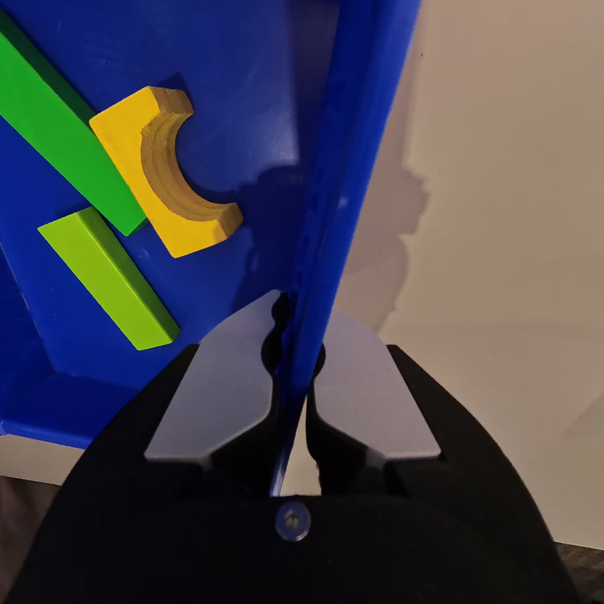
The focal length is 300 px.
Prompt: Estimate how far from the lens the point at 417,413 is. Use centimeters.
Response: 7.3 centimeters

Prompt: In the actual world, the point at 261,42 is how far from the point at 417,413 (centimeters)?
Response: 14.5 centimeters

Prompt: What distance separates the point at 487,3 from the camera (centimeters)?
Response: 11.2 centimeters

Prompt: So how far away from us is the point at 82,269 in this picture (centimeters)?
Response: 16.9 centimeters

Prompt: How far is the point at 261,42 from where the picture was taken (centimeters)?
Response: 12.1 centimeters

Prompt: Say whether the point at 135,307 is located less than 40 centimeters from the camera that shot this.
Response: yes

